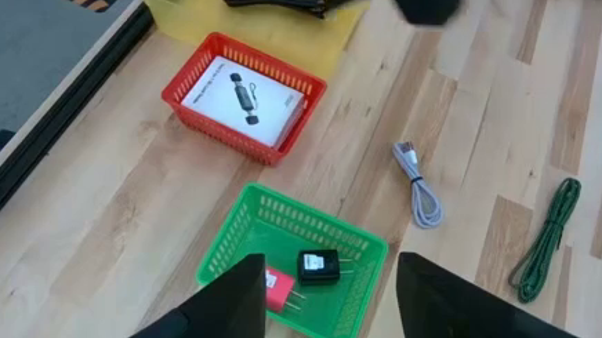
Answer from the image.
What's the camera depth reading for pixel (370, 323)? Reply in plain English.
Depth: 44.7 centimetres.

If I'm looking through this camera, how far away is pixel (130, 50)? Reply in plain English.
Approximately 57.6 centimetres.

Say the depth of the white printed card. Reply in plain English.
Approximately 51.7 centimetres.

